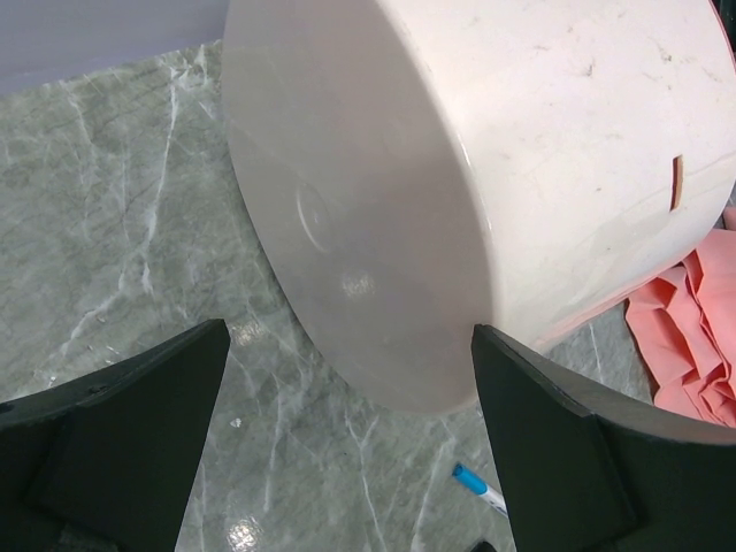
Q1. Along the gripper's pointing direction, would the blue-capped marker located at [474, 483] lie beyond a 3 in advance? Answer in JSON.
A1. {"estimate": false}

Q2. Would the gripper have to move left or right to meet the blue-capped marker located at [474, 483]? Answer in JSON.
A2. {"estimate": "right"}

